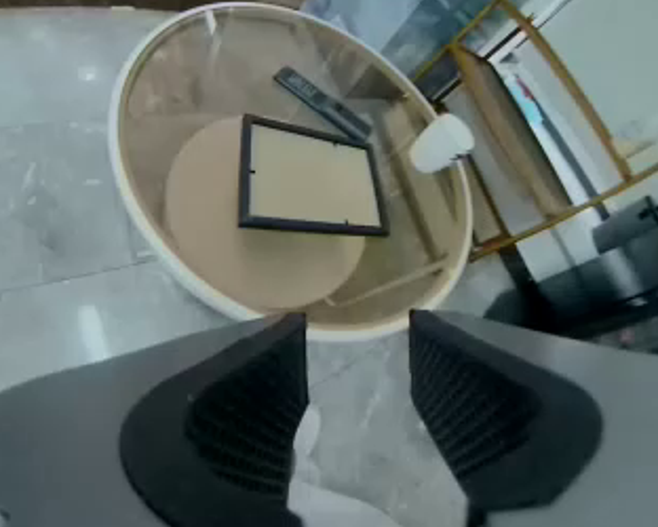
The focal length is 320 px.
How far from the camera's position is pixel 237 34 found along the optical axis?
1.351ft

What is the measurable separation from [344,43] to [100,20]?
2.840 ft

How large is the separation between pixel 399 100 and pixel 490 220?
792 millimetres

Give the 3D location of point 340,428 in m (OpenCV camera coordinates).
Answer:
(0.021, 0.368, 0.714)

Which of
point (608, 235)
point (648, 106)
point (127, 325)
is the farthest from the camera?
point (608, 235)

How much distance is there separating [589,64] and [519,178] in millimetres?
714

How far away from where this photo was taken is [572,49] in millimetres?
850

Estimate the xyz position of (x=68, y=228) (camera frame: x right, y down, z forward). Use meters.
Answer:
(-0.551, -0.038, 0.589)

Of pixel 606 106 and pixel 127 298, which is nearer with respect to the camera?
pixel 127 298

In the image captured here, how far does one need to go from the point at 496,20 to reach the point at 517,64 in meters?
0.277

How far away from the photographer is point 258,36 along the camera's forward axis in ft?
1.420

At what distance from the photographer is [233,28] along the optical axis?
0.402 m

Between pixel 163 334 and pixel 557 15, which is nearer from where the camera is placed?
pixel 163 334

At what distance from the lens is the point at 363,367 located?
0.780m

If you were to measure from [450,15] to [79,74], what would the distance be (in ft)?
3.477

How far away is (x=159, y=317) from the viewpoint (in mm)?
645

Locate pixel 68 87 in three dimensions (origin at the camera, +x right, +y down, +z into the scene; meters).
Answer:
(-0.706, -0.405, 0.630)

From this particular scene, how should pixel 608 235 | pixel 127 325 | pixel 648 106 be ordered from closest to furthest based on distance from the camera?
pixel 127 325 < pixel 648 106 < pixel 608 235

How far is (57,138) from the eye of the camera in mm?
601

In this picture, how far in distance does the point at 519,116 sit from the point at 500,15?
345 millimetres

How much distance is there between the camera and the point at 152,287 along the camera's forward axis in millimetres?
652

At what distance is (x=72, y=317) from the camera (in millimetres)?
559
